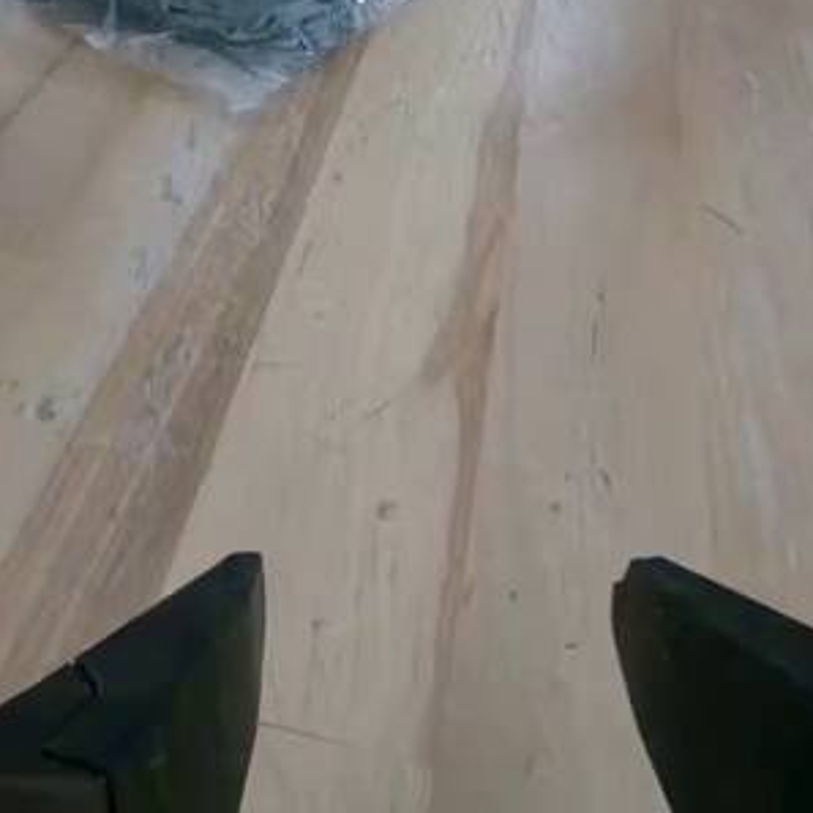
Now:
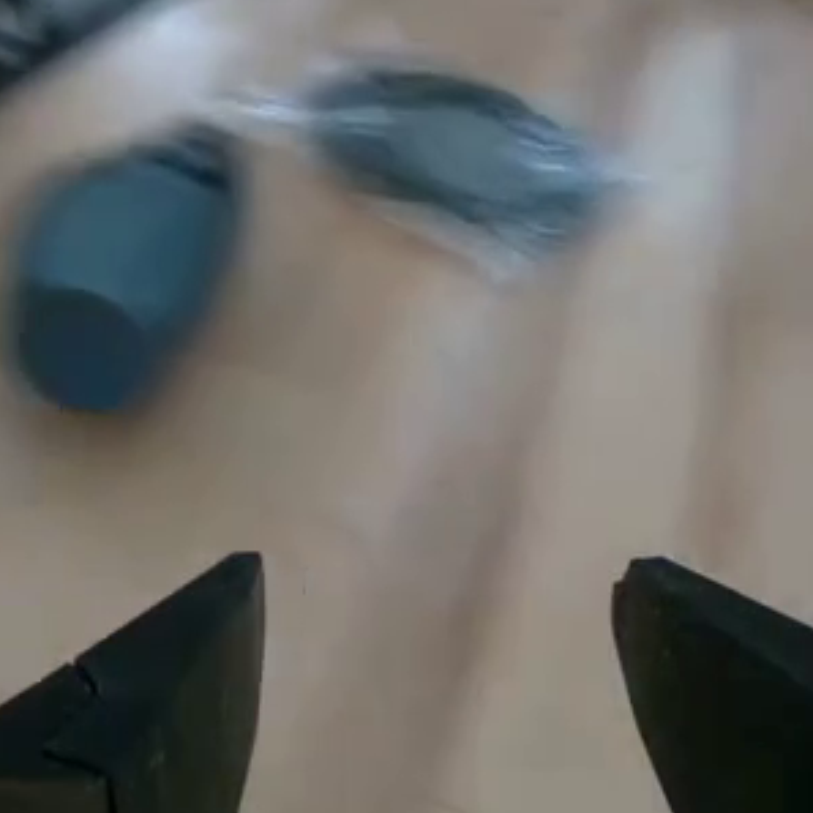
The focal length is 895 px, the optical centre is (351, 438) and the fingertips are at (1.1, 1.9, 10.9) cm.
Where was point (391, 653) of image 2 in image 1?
[83, 535]
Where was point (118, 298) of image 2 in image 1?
out of view
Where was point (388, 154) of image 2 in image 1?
out of view
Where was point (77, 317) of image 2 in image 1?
out of view
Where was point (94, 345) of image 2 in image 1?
out of view
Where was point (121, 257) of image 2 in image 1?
out of view
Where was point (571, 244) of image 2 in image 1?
[333, 65]
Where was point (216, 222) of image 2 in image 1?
out of view
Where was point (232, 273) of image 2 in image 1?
out of view
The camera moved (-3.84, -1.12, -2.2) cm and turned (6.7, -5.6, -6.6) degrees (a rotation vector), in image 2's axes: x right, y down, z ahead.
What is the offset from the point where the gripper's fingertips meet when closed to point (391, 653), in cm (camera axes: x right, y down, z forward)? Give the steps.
Same point in image 1: (83, 535)
Lens distortion: small
With the camera's turn undone = (83, 535) rotated by (-6.7, 5.6, 6.6) degrees = (157, 612)
Shift in x = 157 - 391 = -234 px
Pixels from centre = 157 - 351 = -194 px
Depth = (focal length * move right - pixels from centre * move ahead) / shift = (895 * (-3.84) - (-194) * (-2.2)) / (-234) = (-3436.8 - 426.8) / (-234) = -3863.6 / (-234) = 16.5 cm
Right of the camera = (x - centre x) * depth / focal length = (391 - 351) * 16.5 / 895 = 0.7 cm
Down from the camera = (y - centre y) * depth / focal length = (653 - 438) * 16.5 / 895 = 4.0 cm
Offset = (right, down, depth) - fingertips = (0.7, 4.0, 16.5) - (1.1, 1.9, 10.9) = (-0.4, 2.1, 5.6) cm
Between the fingers? no
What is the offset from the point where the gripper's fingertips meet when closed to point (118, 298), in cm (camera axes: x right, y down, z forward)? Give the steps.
Same point in image 1: out of view, so can't triangulate
Depth by eye ~ 15.8 cm
Right of the camera = (x - centre x) * depth / focal length = (118 - 351) * 15.8 / 895 = -4.1 cm
Down from the camera = (y - centre y) * depth / focal length = (298 - 438) * 15.8 / 895 = -2.5 cm
Offset = (right, down, depth) - fingertips = (-4.1, -2.5, 15.8) - (1.1, 1.9, 10.9) = (-5.2, -4.4, 4.9) cm
Between the fingers? no
